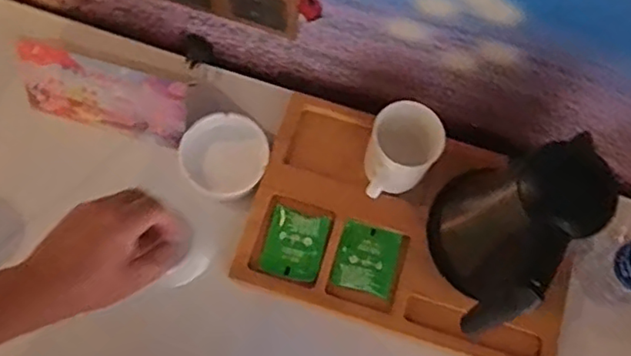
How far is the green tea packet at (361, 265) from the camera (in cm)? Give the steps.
Endpoints: (378, 227), (360, 291)
Actual span: about 7.3 cm
Span in pixels = sqrt((378 - 360)^2 + (291 - 227)^2) = 66 px
Focal length: about 610 px
Depth = focal length * actual span / span in pixels = 610 * 7.3 / 66 = 67.5 cm
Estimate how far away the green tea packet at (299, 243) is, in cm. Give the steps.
Endpoints: (298, 211), (279, 277)
Actual span: about 7.6 cm
Span in pixels = sqrt((298 - 279)^2 + (277 - 211)^2) = 69 px
Depth = focal length * actual span / span in pixels = 610 * 7.6 / 69 = 67.2 cm
